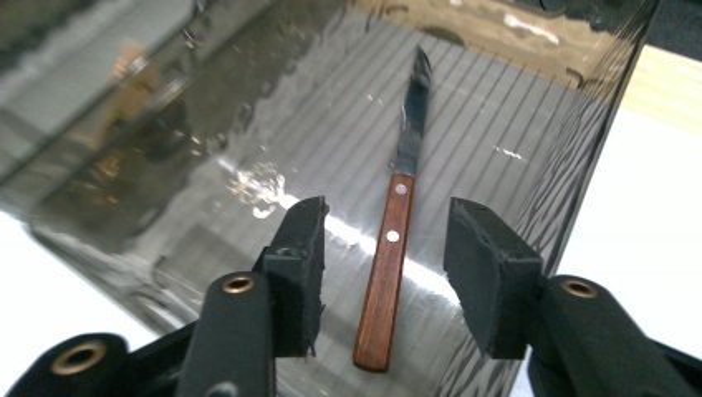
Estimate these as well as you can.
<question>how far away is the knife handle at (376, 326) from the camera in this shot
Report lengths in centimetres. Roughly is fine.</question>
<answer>16 cm</answer>
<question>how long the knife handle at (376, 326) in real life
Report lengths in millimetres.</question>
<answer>99 mm</answer>
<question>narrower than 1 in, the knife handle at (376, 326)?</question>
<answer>yes</answer>
